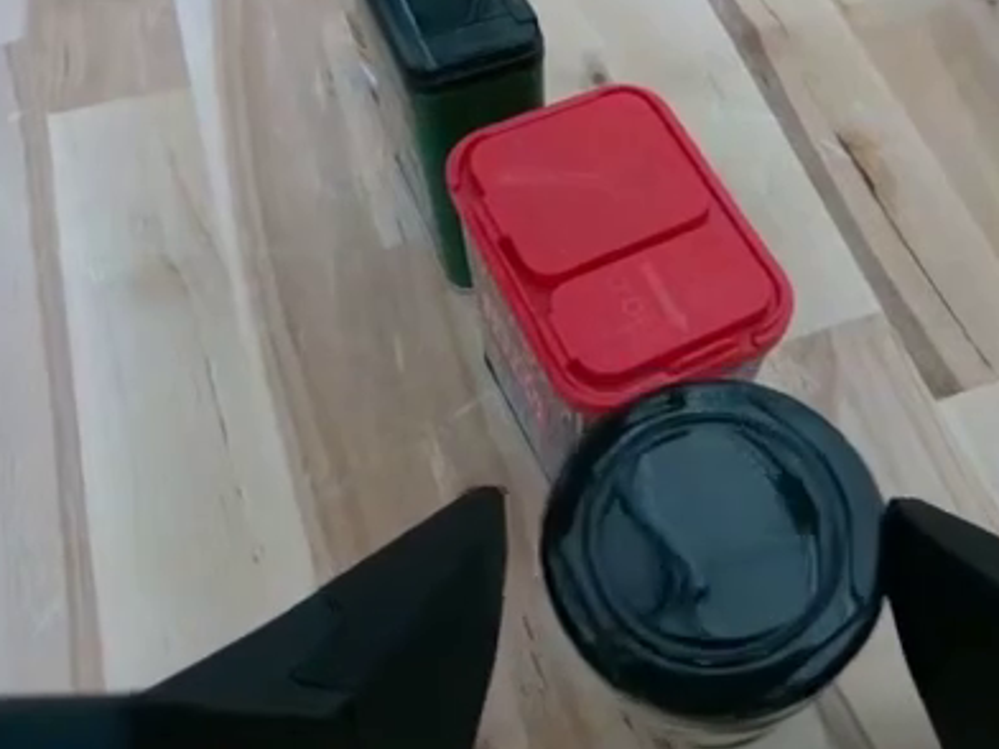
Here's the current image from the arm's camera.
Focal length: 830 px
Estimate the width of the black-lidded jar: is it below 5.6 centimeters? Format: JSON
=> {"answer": true}
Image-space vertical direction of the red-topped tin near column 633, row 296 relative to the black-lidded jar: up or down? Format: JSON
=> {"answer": "up"}
